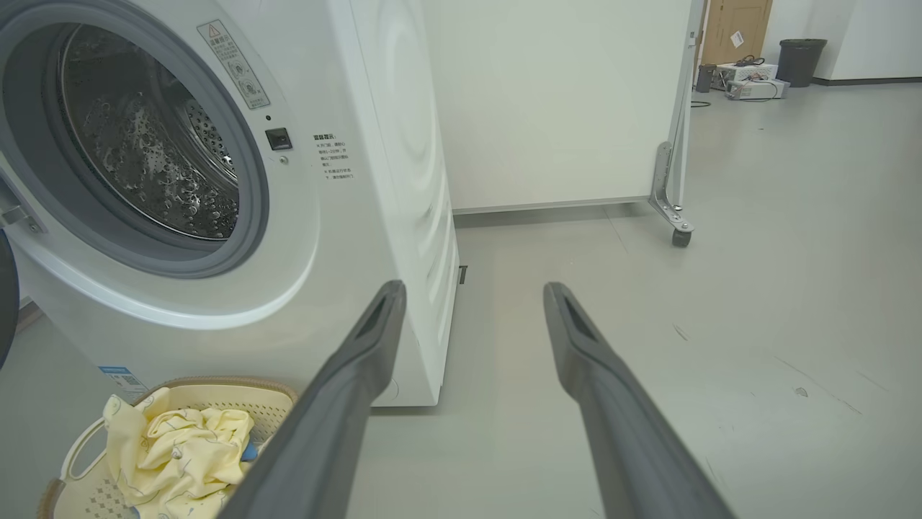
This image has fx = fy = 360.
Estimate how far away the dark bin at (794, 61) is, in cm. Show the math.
Physical span ~ 20.6 cm
Edge pixels: (779, 59), (816, 64)
Apparent span = sqrt((816 - 779)**2 + (64 - 59)**2) = 37 px
Distance = focal length * physical span / apparent span = 360 * 20.6 / 37 = 200.4 cm
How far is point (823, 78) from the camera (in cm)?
208.1
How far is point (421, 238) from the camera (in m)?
0.50
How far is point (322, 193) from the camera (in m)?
0.34
